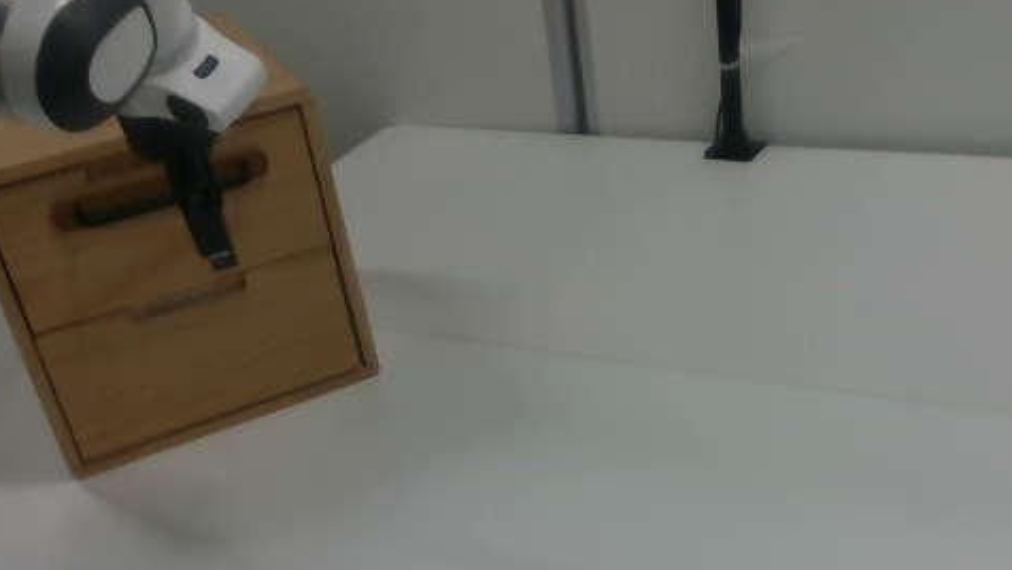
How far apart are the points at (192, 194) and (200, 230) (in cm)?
3.2
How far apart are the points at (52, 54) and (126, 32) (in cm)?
5.5
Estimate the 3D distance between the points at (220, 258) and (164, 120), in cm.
14.0
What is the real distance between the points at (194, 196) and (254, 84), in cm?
10.9
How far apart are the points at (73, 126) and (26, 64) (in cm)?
5.2
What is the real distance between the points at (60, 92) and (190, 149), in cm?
18.5
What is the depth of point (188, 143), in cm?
99.8
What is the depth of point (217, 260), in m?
1.08
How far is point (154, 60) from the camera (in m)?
0.92
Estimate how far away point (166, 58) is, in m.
0.92
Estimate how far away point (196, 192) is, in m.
1.01
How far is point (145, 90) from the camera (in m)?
0.93
